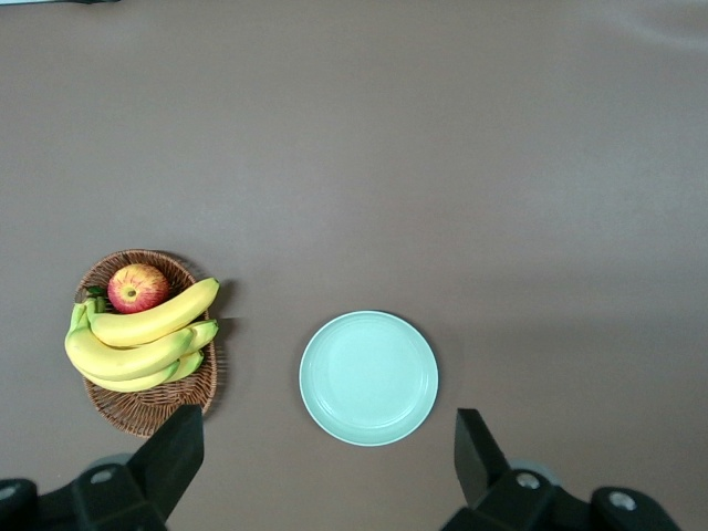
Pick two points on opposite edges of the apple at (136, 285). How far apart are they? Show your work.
True span ≈ 6.4 cm
Edge pixels: (130, 264), (144, 308)
Apparent span = √((144 − 130)² + (308 − 264)²) = 46 px
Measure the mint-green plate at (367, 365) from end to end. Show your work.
True span ≈ 19.8 cm
Edge pixels: (300, 378), (437, 378)
Apparent span = 437 − 300 = 137 px
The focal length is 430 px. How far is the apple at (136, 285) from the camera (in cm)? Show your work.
Distance from the camera = focal length × true span / apparent span = 430 × 6.4 / 46 = 59.8 cm
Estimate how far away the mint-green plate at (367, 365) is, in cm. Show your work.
Distance from the camera = focal length × true span / apparent span = 430 × 19.8 / 137 = 62.1 cm
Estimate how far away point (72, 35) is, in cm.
62.4
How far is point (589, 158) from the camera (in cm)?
59.8
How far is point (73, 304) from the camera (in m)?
0.65
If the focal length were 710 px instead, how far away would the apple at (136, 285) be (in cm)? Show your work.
Distance from the camera = focal length × true span / apparent span = 710 × 6.4 / 46 = 98.8 cm
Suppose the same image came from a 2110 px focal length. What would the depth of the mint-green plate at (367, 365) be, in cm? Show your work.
Distance from the camera = focal length × true span / apparent span = 2110 × 19.8 / 137 = 304.9 cm
